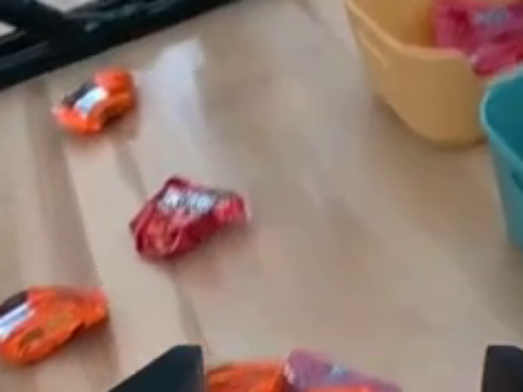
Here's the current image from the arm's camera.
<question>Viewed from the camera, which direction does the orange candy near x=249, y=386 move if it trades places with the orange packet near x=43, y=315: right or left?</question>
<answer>Left.</answer>
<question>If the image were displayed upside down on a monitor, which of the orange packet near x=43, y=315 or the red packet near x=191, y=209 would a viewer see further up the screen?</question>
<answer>The orange packet.</answer>
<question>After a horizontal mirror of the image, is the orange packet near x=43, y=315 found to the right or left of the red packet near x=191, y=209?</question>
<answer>Right.</answer>
